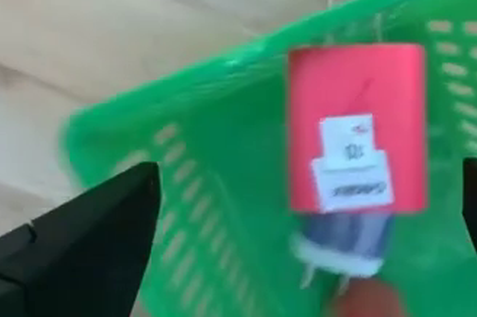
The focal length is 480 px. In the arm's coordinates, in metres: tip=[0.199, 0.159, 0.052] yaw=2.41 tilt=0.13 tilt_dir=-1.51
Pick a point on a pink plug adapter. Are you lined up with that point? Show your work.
Pink plug adapter: pixel (358, 137)
Where the gripper would land: (321, 186)
Error right in the image ≈ 0.008 m
Error up in the image ≈ 0.012 m
Image right, in the arm's axes = (cos(yaw), sin(yaw)) = (cos(2.41), sin(2.41)) = (-0.744, 0.668)
Image up, in the arm's axes = (-sin(yaw), cos(yaw)) = (-0.668, -0.744)
Move = error right × image right + error up × image up = 0.008 × (-0.744, 0.668) + 0.012 × (-0.668, -0.744) = (-0.014, -0.004) m
New position = tip + move = (0.199, 0.159) + (-0.014, -0.004) = (0.185, 0.155) m
Distance to move = √((-0.014)² + (-0.004)²) = 0.015 m
Lined up (within 0.02 m)? 0.015 < 0.02, so yes
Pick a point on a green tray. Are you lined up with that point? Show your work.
Green tray: pixel (199, 122)
Where the gripper would land: (321, 186)
Error right in the image ≈ -0.044 m
Error up in the image ≈ -0.003 m
Image right, in the arm's axes = (cos(yaw), sin(yaw)) = (cos(2.41), sin(2.41)) = (-0.744, 0.668)
Image up, in the arm's axes = (-sin(yaw), cos(yaw)) = (-0.668, -0.744)
Move = error right × image right + error up × image up = -0.044 × (-0.744, 0.668) + (-0.003) × (-0.668, -0.744) = (0.035, -0.027) m
New position = tip + move = (0.199, 0.159) + (0.035, -0.027) = (0.234, 0.132) m
Distance to move = √(0.035² + (-0.027)²) = 0.044 m
Lined up (within 0.02 m)? 0.044 ≥ 0.02, so no
